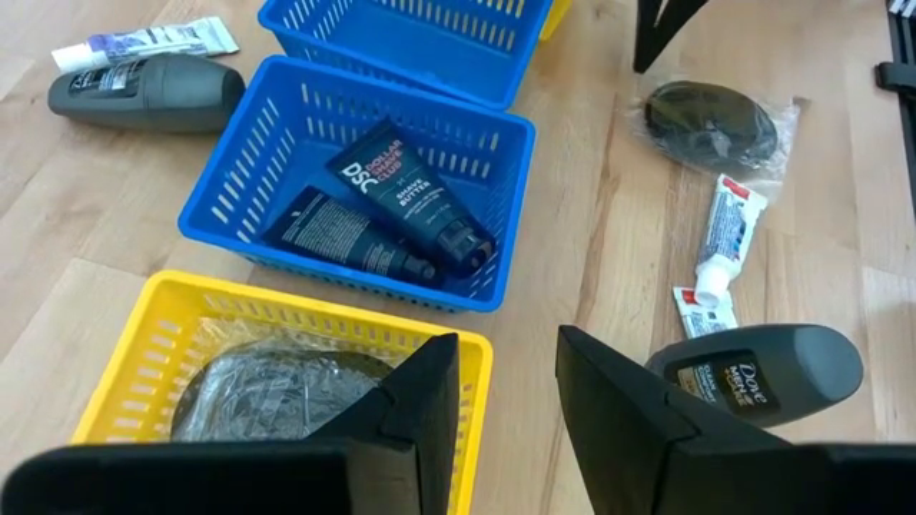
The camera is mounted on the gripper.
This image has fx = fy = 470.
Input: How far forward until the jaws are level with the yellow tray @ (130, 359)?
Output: Counting only the direction the gripper points, the yellow tray @ (130, 359) is ahead of the jaw tips by 2.6 inches.
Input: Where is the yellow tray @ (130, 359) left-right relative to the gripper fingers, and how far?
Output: To be in line with the yellow tray @ (130, 359), the fingertips should slide 5.7 inches to the left.
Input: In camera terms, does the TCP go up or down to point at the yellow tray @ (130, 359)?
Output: In the wrist camera image, pointing straight at the yellow tray @ (130, 359) requires the gripper to move down.
